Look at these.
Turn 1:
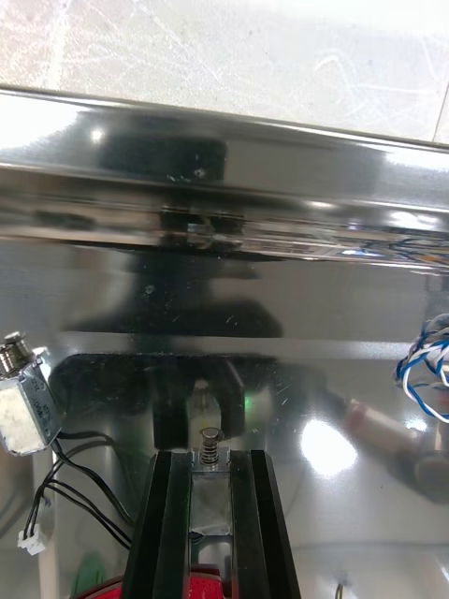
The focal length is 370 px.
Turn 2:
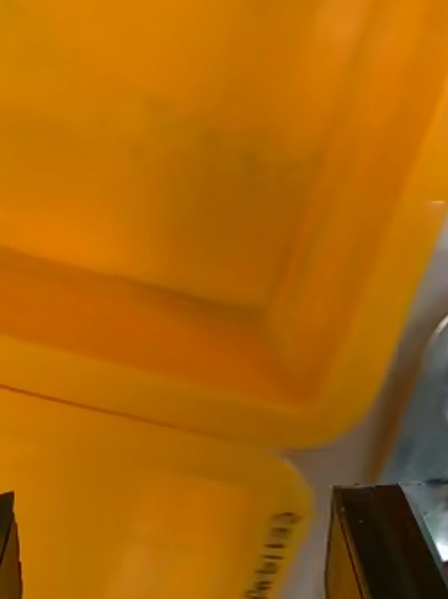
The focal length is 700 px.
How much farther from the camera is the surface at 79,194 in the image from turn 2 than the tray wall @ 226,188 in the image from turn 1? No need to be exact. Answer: 20 centimeters
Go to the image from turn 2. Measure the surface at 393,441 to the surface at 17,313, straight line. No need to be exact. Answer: 17 centimeters
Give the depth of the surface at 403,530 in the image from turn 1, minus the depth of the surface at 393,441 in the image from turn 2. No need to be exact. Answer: -17 centimeters
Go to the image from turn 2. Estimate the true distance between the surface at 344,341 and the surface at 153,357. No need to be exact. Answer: 6 centimeters
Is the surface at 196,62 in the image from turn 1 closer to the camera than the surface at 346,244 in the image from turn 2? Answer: Yes
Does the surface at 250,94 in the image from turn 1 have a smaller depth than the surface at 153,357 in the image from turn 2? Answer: Yes
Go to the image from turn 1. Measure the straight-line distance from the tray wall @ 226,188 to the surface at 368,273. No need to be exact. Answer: 6 centimeters
